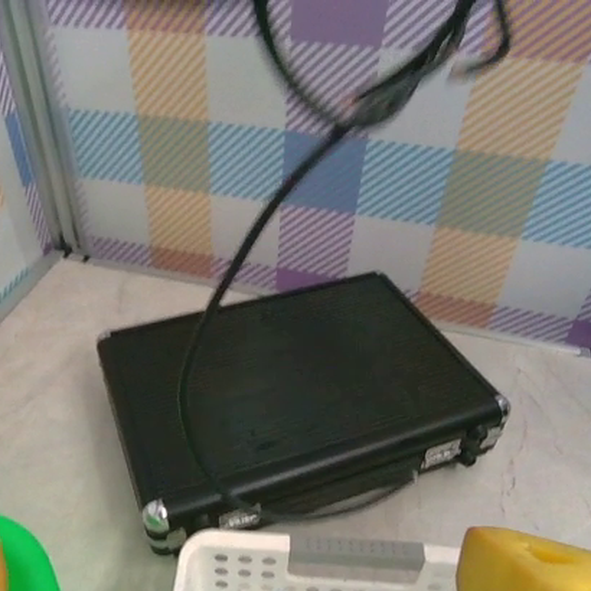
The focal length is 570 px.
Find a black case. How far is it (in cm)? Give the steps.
Location: (306, 382)
Opposite edges: (123, 446), (470, 363)
Span in the image = √((470 − 123)² + (446 − 363)²) = 357 px
Actual span ≈ 29.2 cm
Distance from the camera = focal length × actual span ÷ span in the image = 570 × 29.2 ÷ 357 = 46.6 cm
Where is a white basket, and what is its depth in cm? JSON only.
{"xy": [234, 577], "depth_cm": 35.9}
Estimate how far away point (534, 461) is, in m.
0.480
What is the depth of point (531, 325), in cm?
66.2
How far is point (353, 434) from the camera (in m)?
0.422
